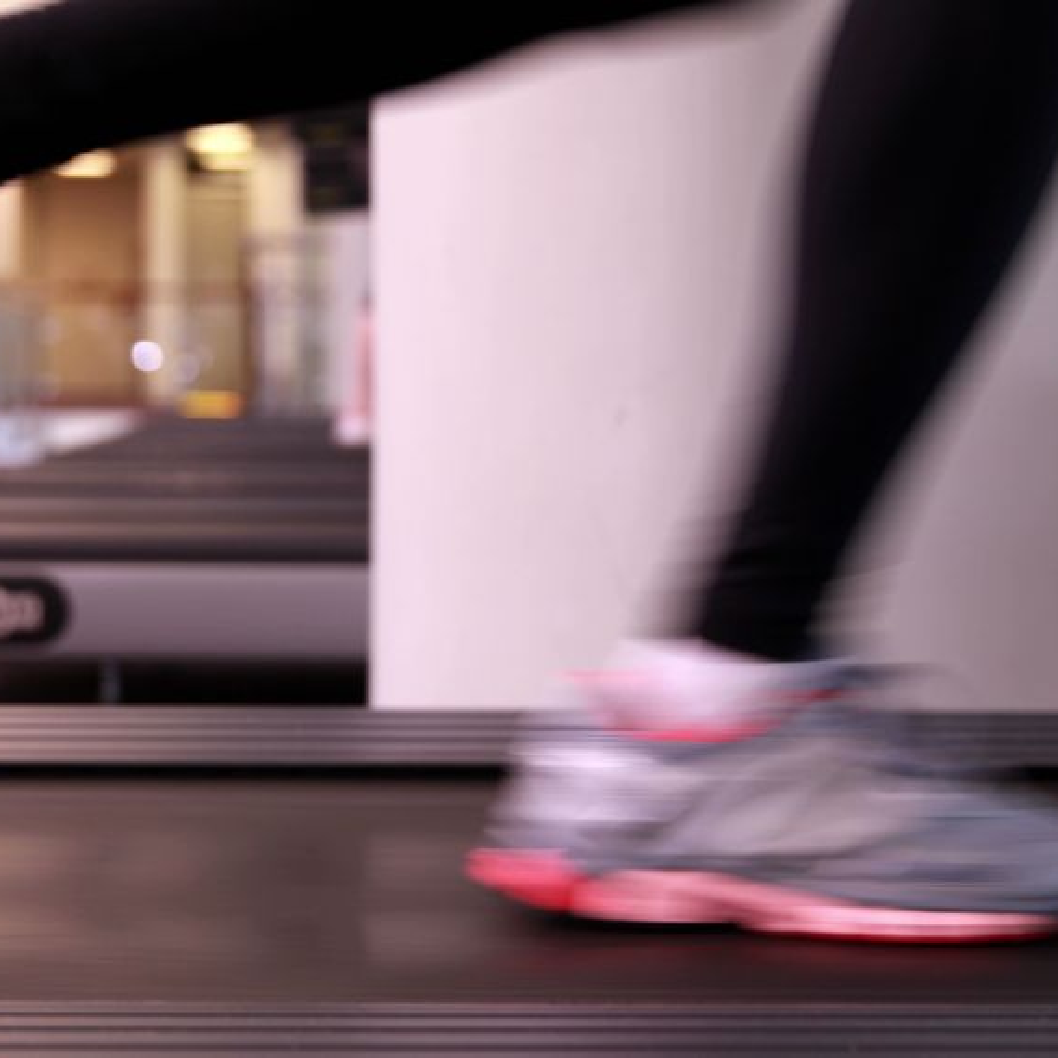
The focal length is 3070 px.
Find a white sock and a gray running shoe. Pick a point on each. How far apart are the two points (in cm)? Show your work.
White sock: at (695, 685), depth: about 122.3 cm
Gray running shoe: at (799, 830), depth: about 122.9 cm
Difference in the image plane: about 7.2 cm
Depth difference = 122.9 - 122.3 = 0.6 cm
Total distance = sqrt(difference in the image plane^2 + depth difference^2) = sqrt(7.2^2 + 0.6^2) = 7.2 cm
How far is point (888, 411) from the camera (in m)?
1.20
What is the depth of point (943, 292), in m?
1.19
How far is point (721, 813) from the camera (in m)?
1.23
